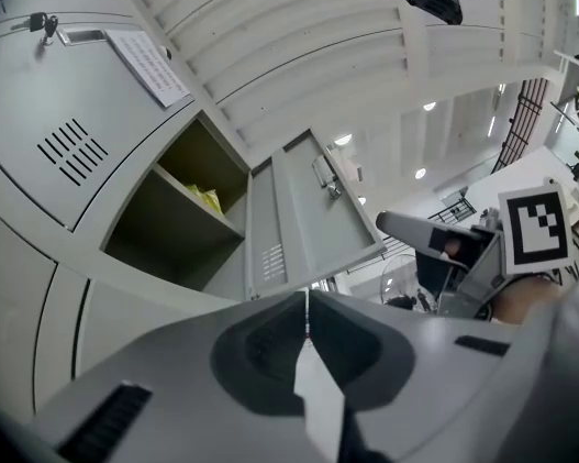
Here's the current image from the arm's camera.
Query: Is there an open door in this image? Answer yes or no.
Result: yes
